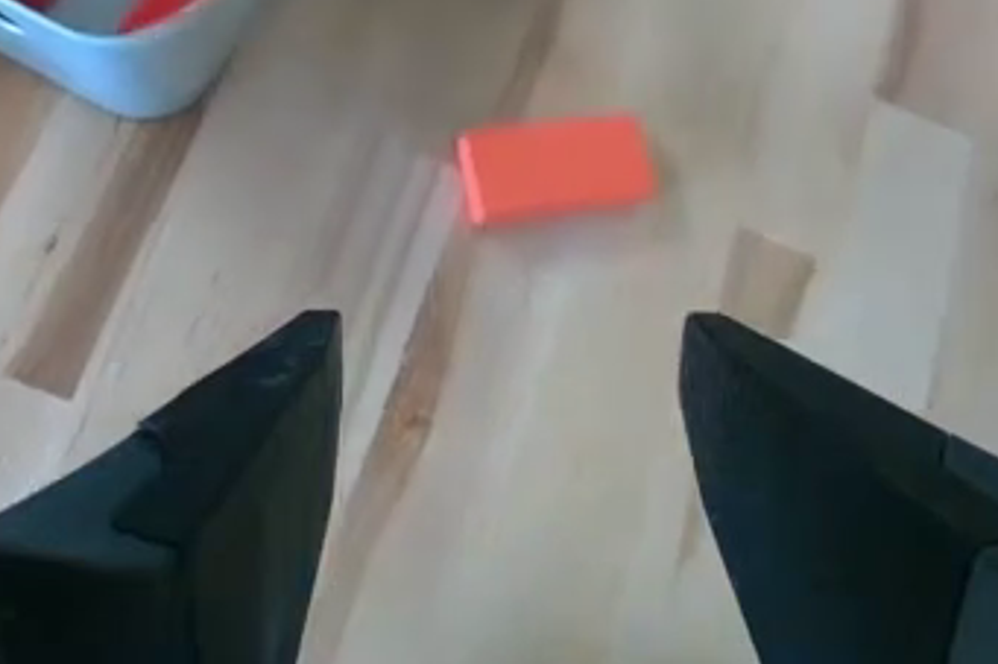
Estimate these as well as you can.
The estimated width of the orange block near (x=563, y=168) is three centimetres.
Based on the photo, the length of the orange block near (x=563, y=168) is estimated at six centimetres.
